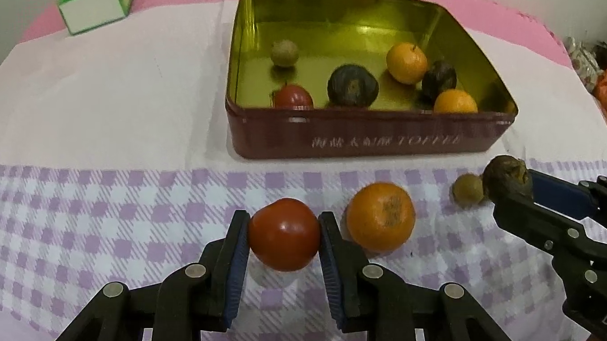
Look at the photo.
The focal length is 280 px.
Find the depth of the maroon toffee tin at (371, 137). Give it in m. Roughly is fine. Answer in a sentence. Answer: The maroon toffee tin at (371, 137) has a depth from the camera of 0.17 m.
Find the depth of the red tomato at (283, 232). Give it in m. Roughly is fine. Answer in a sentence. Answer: The red tomato at (283, 232) has a depth from the camera of 0.10 m.
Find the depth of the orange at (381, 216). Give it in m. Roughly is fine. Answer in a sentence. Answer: The orange at (381, 216) has a depth from the camera of 0.14 m.
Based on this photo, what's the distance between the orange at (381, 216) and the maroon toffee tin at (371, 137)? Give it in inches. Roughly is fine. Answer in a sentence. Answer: The orange at (381, 216) and the maroon toffee tin at (371, 137) are 2 in apart.
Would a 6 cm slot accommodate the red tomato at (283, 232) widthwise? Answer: Yes.
